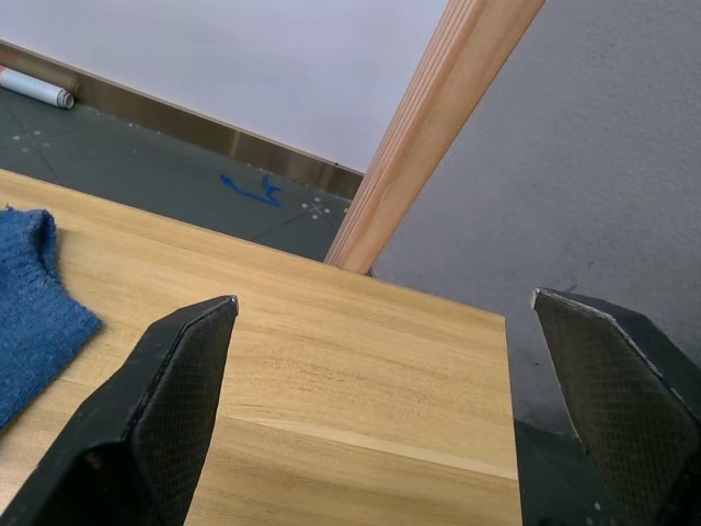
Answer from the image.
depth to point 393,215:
23.2 centimetres
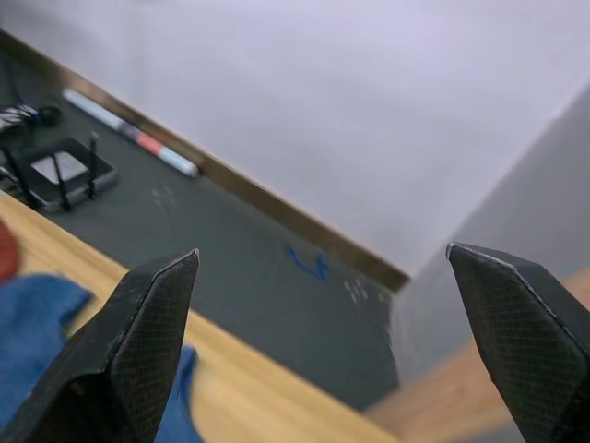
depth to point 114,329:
6.4 centimetres
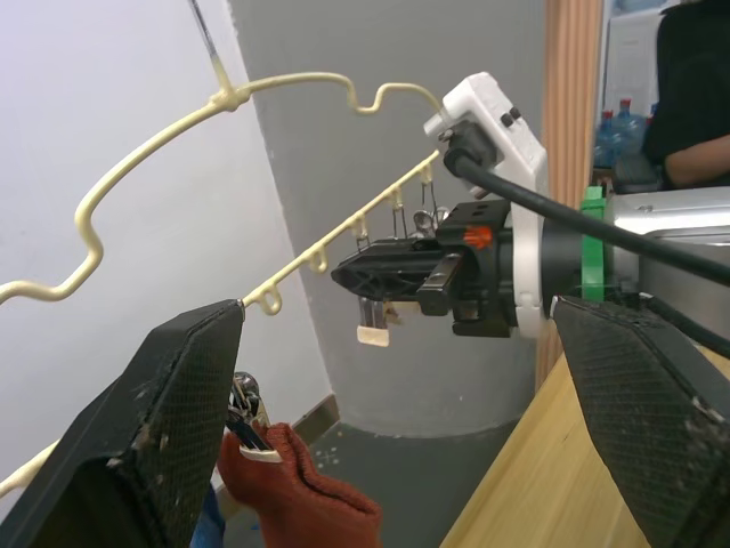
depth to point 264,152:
100.2 centimetres
